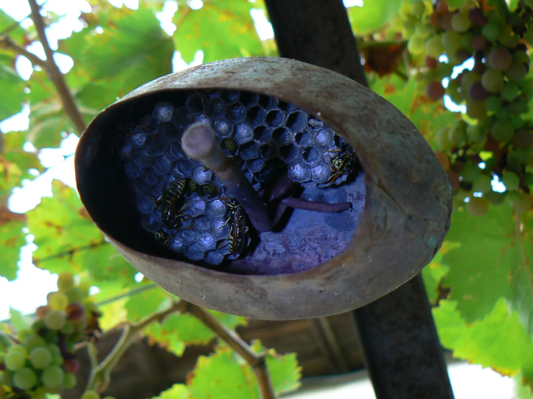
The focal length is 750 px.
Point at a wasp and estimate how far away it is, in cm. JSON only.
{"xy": [235, 227], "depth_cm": 20.0}
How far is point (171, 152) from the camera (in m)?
0.202
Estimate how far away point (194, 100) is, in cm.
19.7
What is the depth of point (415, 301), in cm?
26.3
